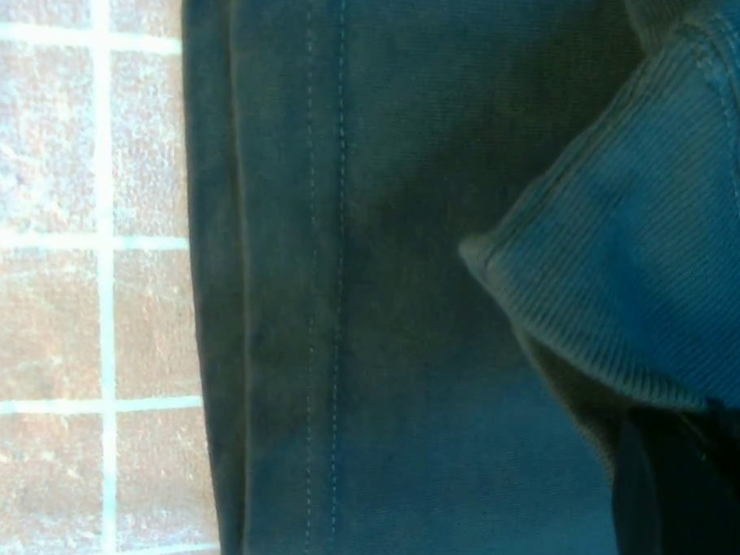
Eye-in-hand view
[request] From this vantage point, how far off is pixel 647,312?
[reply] about 12.2 cm
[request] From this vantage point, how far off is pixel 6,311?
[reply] about 15.4 cm
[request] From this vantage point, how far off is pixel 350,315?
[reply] about 16.7 cm
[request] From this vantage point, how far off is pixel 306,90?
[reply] about 14.6 cm
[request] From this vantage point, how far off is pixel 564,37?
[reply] about 15.4 cm
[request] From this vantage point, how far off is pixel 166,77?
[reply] about 14.1 cm
